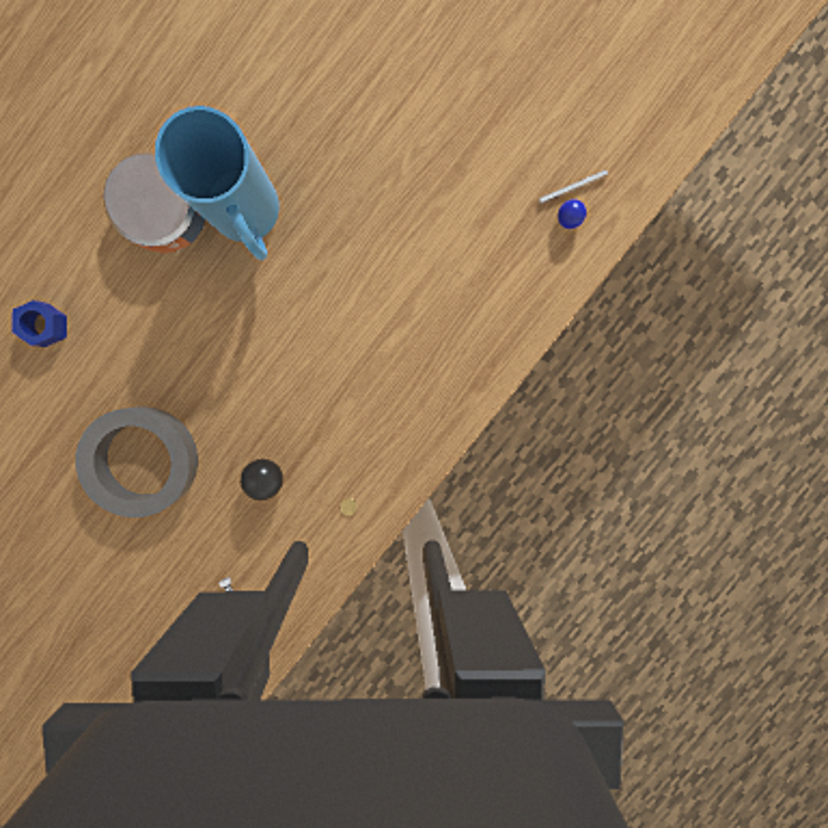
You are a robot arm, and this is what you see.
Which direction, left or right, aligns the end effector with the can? left
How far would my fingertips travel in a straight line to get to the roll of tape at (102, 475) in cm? 42.4 cm
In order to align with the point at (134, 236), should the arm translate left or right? left
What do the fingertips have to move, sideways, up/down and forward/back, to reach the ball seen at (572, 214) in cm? right: 18.7 cm; up: 21.4 cm; forward: 31.6 cm
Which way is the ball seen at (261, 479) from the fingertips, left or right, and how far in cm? left: 12.0 cm
